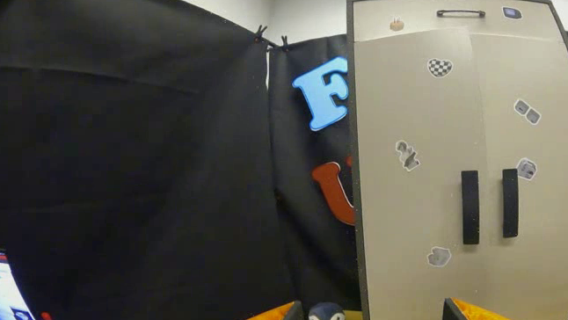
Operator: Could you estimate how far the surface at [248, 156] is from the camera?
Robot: approximately 45.9 in
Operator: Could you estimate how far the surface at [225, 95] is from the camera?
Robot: approximately 42.6 in
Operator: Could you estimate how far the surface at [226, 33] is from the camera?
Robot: approximately 42.0 in
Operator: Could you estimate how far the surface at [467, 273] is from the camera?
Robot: approximately 15.9 in
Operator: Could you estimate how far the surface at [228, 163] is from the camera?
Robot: approximately 42.3 in
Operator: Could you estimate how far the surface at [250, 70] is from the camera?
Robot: approximately 47.2 in
